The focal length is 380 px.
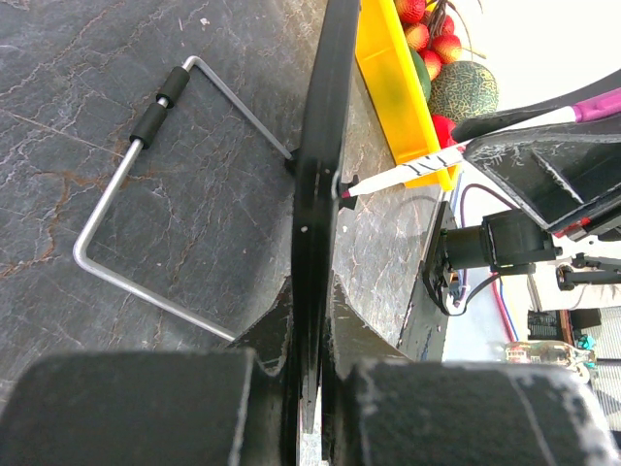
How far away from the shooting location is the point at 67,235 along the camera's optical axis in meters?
0.164

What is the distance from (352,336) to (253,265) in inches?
6.71

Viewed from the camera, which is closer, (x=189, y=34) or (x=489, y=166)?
(x=489, y=166)

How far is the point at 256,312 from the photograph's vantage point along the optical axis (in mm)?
250

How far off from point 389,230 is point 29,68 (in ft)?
1.187

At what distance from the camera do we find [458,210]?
735 millimetres

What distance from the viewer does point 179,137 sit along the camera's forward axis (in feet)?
0.726

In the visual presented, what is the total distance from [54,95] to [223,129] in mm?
100

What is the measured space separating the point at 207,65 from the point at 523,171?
204 mm

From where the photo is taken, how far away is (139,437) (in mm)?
35

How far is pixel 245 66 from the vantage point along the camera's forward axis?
0.922ft

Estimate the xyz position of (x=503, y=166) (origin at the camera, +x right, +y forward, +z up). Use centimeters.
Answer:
(9.9, 20.1, 3.6)

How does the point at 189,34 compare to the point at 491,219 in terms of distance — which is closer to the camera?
the point at 189,34

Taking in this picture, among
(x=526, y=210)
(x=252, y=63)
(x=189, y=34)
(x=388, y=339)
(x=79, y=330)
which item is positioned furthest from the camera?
(x=388, y=339)

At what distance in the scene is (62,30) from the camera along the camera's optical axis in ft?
0.578

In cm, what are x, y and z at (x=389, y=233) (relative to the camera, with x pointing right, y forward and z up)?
(8.6, 44.8, 0.1)

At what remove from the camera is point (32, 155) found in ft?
0.518

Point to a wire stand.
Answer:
[109, 196]
